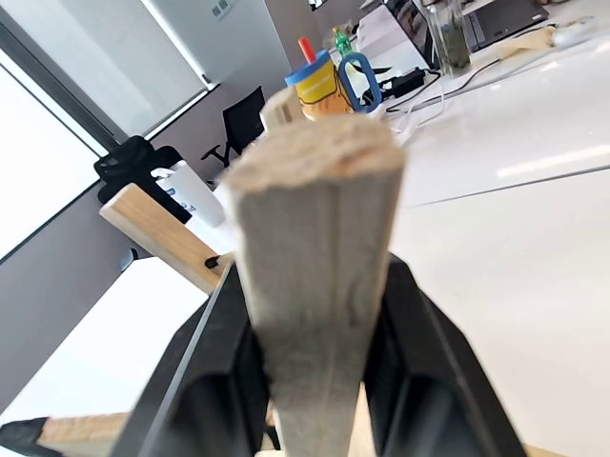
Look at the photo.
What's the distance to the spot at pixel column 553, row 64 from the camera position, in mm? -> 465 mm.
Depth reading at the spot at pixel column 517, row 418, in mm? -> 195 mm.
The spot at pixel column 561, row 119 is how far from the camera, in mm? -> 368 mm.
